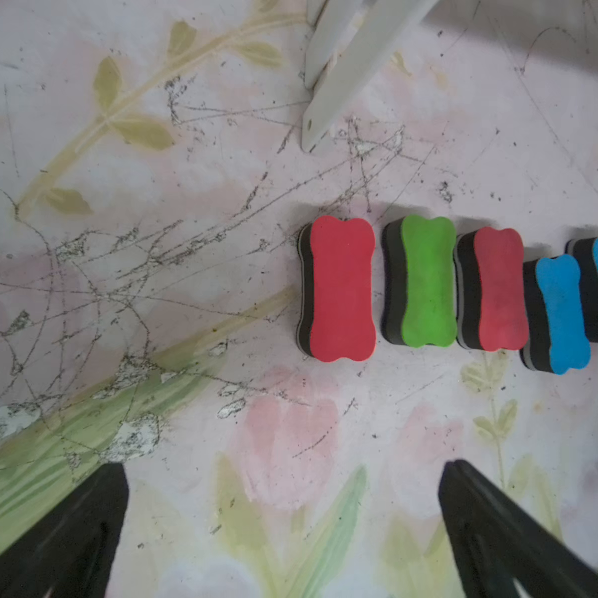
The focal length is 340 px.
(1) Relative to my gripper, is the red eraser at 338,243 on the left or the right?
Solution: right
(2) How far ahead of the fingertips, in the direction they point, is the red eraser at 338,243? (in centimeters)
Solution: 10.6
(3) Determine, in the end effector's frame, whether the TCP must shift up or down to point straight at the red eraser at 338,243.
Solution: up
